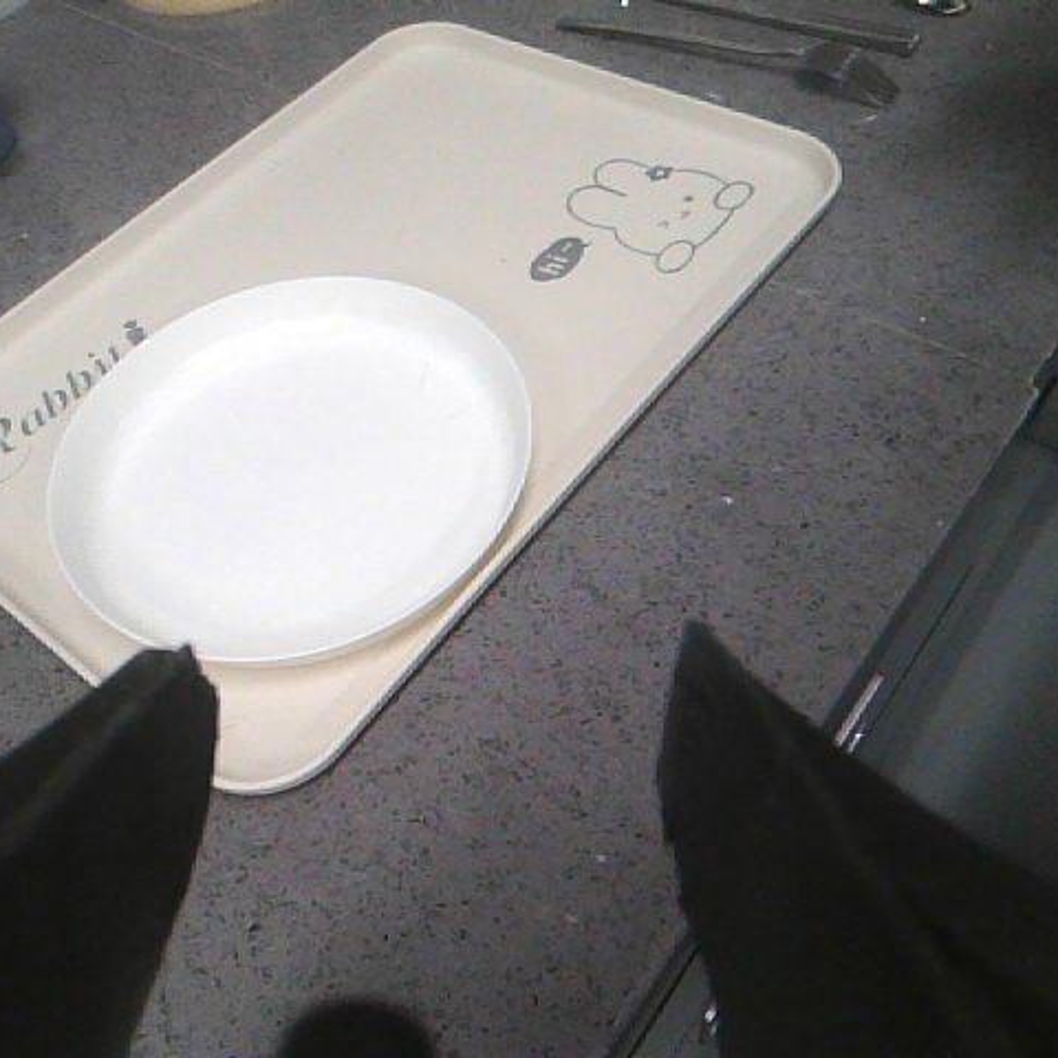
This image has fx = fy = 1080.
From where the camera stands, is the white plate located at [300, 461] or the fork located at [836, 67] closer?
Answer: the white plate
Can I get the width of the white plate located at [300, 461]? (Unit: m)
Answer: 0.182 m
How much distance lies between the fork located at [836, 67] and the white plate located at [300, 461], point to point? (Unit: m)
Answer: 0.333 m
